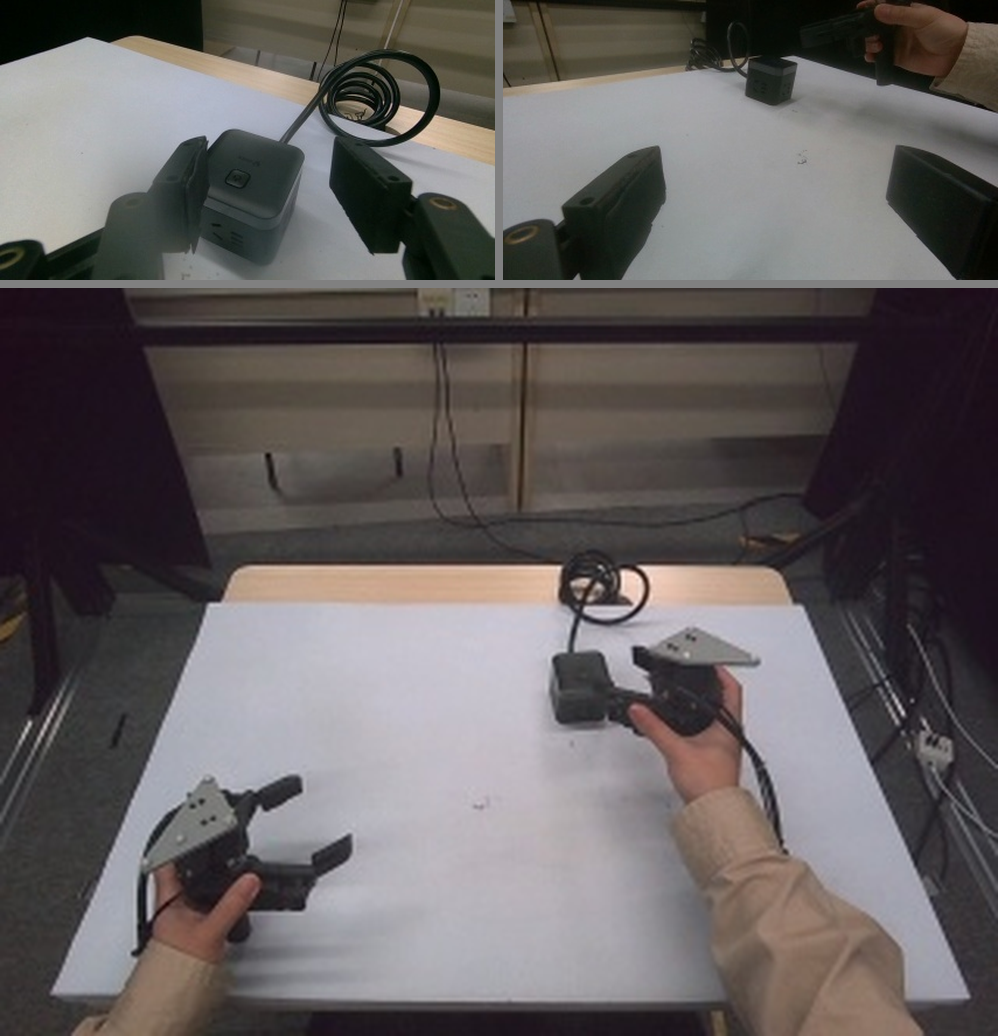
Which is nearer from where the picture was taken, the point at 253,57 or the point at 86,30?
the point at 86,30

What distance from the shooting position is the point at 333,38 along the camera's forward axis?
50.80 inches

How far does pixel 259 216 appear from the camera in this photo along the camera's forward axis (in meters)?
0.130

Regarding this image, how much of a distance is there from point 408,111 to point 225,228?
1.002 ft

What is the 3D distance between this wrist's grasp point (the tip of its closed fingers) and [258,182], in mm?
36

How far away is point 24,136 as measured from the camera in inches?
10.50

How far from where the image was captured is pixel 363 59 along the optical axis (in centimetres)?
20.2

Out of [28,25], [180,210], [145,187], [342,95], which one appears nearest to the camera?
[180,210]

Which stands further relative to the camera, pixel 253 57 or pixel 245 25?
pixel 253 57

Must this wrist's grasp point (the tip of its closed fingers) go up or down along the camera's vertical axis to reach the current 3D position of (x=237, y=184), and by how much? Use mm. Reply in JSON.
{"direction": "down", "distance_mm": 19}

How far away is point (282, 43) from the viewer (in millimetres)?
1440

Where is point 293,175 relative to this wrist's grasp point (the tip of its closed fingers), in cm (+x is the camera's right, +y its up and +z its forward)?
(1.9, -1.5, 3.7)

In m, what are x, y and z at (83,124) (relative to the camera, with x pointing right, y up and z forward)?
(-0.182, 0.017, 0.281)

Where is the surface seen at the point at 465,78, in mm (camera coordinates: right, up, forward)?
(960, 269, 1109)

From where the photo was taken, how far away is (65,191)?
211 millimetres

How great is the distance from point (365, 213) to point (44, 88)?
419 millimetres

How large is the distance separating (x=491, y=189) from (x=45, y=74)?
550 mm

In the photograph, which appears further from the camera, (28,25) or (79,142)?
(28,25)

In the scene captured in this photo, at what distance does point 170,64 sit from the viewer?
0.393 metres

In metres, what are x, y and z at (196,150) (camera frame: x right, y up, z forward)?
(-0.018, -0.004, 0.092)

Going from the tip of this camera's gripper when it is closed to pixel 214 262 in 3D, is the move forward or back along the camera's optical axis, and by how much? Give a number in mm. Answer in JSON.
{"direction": "forward", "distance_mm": 53}

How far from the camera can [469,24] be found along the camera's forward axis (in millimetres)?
1005

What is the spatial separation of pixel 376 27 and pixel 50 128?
4.311ft

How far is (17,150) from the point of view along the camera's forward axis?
0.250 metres

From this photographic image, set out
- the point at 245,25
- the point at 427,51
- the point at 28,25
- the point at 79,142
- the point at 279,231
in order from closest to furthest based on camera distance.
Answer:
the point at 279,231, the point at 79,142, the point at 28,25, the point at 427,51, the point at 245,25

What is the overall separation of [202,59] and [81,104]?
216mm

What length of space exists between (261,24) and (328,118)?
1.332 metres
